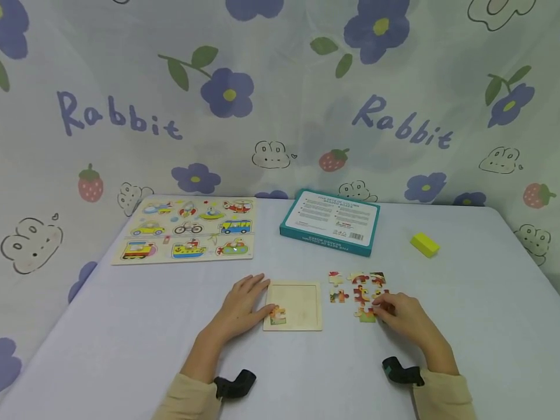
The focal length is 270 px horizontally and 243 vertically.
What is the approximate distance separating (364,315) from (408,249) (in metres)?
0.22

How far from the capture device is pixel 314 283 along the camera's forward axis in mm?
565

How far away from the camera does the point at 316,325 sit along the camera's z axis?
0.50 metres

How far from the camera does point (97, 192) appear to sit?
2.001 feet

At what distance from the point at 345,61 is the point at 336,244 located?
416 millimetres

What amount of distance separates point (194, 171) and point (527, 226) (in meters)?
0.87

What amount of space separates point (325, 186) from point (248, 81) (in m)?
0.34

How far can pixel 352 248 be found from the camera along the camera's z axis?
609 millimetres

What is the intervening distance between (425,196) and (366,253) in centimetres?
29.6

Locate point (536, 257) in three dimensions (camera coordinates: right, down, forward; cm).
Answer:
(65.5, 13.5, 61.8)

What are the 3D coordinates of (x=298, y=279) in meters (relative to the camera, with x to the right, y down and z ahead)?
(0.040, 0.164, 0.572)

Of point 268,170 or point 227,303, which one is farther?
point 268,170

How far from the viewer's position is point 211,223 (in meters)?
0.70

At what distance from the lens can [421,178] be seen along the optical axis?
0.69 meters

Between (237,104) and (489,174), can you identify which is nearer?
(237,104)

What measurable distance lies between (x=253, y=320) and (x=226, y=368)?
0.284 feet

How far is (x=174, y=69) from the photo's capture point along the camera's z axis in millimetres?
521

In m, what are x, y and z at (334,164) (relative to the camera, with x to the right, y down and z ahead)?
(0.137, -0.127, 0.672)

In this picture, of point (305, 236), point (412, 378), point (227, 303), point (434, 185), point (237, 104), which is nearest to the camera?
point (412, 378)

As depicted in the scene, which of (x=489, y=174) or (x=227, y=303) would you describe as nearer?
(x=227, y=303)

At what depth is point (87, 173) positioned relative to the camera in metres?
0.59

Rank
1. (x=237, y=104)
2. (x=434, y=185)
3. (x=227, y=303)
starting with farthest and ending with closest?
1. (x=434, y=185)
2. (x=237, y=104)
3. (x=227, y=303)

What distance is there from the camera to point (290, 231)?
64.4 cm
